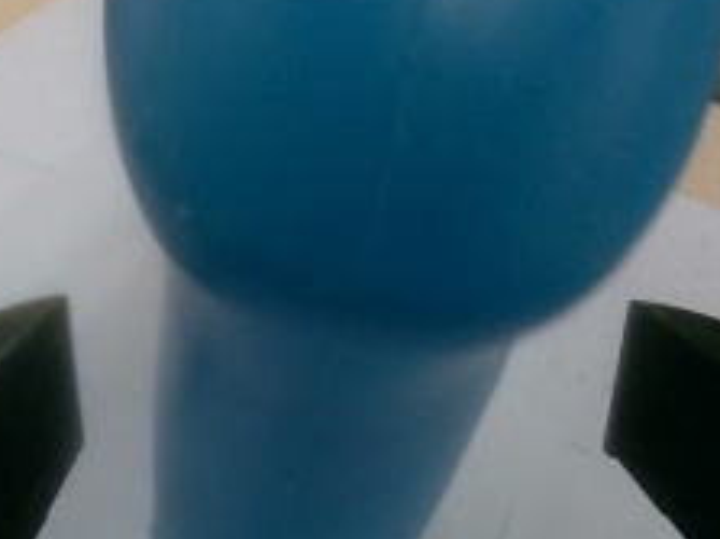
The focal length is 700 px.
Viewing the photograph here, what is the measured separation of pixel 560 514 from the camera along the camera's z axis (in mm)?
201

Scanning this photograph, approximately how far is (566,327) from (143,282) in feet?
0.474

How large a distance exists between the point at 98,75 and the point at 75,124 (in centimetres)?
3.5

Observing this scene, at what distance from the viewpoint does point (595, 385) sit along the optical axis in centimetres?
23.5

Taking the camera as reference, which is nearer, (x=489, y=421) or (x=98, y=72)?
(x=489, y=421)

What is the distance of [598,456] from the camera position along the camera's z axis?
0.711 ft

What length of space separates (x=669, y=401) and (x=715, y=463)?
0.010 metres

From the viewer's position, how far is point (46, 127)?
0.887ft

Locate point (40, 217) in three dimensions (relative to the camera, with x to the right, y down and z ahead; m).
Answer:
(-0.113, -0.019, 0.238)

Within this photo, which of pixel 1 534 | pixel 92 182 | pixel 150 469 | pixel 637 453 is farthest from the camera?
pixel 92 182

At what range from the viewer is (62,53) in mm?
305

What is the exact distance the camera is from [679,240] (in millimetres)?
294

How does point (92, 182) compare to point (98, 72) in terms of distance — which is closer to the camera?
point (92, 182)

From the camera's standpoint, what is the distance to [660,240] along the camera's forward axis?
291mm

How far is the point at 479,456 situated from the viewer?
0.208m

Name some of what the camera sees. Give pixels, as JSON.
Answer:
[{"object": "bottle", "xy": [350, 327]}]

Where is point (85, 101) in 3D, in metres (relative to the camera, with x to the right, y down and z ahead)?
(-0.115, -0.070, 0.285)

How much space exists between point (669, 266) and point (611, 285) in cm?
3.0
